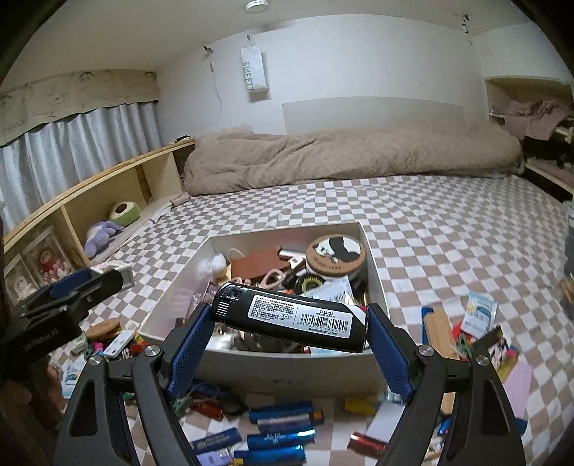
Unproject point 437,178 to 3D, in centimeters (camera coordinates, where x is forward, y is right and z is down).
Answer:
(80.3, 67.0, -30.7)

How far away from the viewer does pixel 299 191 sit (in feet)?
2.966

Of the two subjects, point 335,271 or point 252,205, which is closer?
point 335,271

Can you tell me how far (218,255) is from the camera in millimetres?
439

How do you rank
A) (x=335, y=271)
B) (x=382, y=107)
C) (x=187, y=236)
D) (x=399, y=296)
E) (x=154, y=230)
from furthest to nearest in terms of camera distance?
(x=382, y=107) > (x=154, y=230) > (x=187, y=236) > (x=399, y=296) > (x=335, y=271)

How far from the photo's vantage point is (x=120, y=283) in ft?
0.457

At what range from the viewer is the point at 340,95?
1.001m

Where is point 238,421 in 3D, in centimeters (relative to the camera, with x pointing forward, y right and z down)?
(21.1, -6.4, 22.3)

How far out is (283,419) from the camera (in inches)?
7.87

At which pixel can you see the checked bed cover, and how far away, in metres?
[448, 229], 0.484 metres

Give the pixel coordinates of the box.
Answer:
(373,258)

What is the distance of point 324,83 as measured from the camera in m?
0.977

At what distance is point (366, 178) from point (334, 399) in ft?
2.947

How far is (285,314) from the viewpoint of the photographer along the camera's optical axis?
3.80 inches

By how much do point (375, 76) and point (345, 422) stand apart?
4.669ft

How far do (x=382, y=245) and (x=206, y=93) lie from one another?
1338 mm

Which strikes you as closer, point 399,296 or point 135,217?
point 399,296

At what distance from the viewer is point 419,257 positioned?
429mm

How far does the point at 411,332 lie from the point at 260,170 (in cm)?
94.3

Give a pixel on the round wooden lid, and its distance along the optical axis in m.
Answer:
(335, 255), 0.344 m
